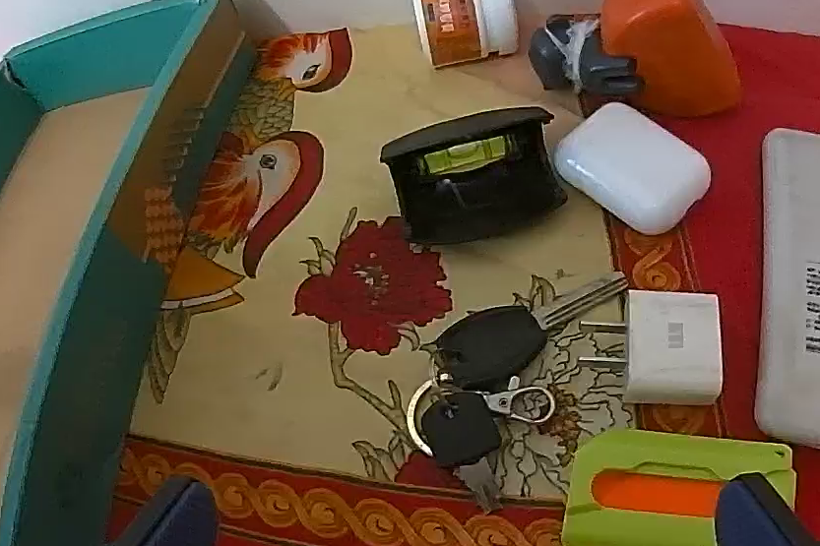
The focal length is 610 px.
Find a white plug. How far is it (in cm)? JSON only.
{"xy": [672, 360], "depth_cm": 17.8}
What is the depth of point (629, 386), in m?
0.179
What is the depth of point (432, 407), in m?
0.192
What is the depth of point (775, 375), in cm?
17.6
